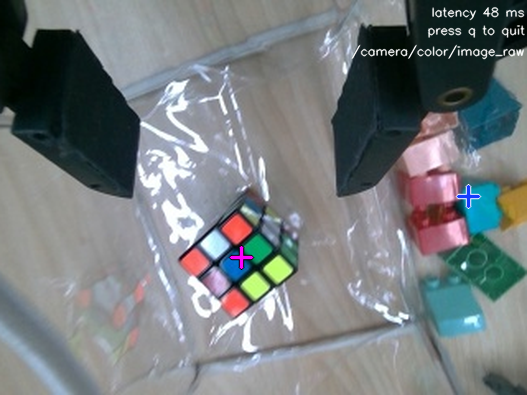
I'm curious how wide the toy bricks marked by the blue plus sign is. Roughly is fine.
About 2 centimeters
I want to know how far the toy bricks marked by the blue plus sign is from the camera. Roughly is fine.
About 23 centimeters
